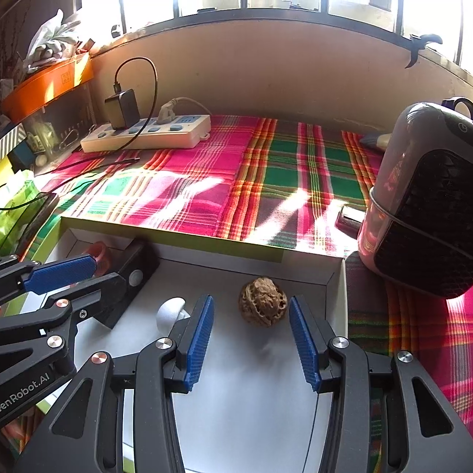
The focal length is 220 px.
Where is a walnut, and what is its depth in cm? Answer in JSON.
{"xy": [262, 301], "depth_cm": 12.1}
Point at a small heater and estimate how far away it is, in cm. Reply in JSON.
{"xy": [433, 235], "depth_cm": 10.1}
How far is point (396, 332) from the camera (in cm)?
12.9
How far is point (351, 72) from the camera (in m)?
0.277
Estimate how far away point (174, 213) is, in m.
0.203
